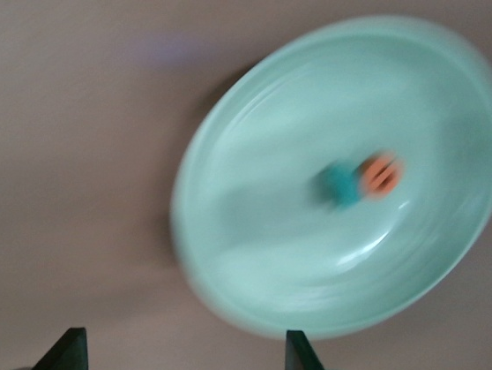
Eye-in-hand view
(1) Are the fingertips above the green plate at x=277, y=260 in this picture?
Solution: no
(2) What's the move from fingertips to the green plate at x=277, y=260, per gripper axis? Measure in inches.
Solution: 2 inches right, 1 inch up, 3 inches forward
